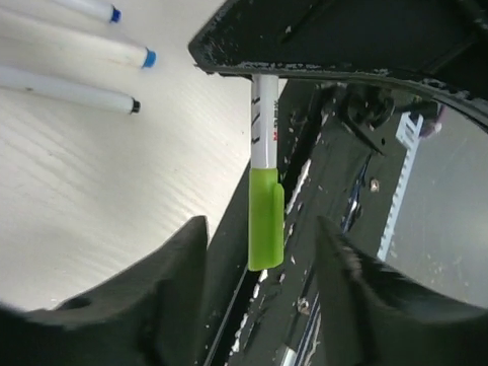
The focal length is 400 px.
the green cap span across = 1.3 cm.
the green cap overall length = 3.7 cm.
dist the green cap near x=265, y=192 to the white pen near x=4, y=76 = 13.6 cm.
the green cap/the white pen near x=4, y=76 closer to camera = The green cap.
